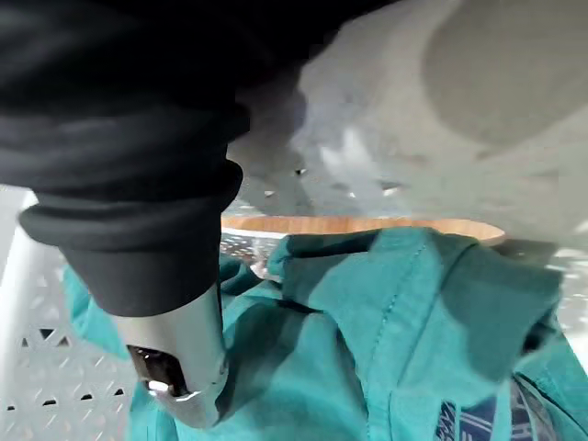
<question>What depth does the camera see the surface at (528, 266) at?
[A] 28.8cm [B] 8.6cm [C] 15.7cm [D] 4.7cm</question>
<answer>[B] 8.6cm</answer>
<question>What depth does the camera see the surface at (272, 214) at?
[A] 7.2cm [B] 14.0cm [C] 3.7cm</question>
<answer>[B] 14.0cm</answer>
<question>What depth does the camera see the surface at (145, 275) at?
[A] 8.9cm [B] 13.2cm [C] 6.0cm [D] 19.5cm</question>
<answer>[C] 6.0cm</answer>
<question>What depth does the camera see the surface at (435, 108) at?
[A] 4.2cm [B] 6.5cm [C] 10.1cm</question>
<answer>[B] 6.5cm</answer>
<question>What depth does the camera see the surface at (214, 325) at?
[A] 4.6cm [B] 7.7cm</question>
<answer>[B] 7.7cm</answer>
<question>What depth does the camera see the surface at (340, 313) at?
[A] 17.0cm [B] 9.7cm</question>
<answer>[B] 9.7cm</answer>
